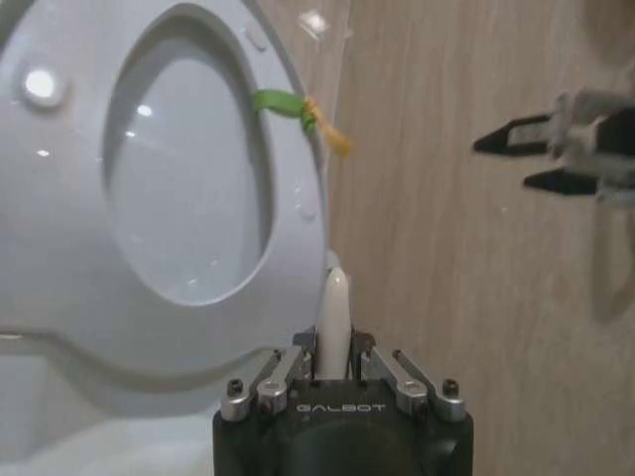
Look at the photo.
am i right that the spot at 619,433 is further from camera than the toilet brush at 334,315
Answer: yes
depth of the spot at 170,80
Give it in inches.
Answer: Depth: 17.0 in.
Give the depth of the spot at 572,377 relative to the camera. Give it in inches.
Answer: Close to 18.3 in.
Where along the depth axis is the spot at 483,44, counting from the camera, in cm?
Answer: It's 67.6 cm away.
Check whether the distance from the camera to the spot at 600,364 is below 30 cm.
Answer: no
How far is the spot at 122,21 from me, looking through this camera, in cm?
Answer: About 35.5 cm.
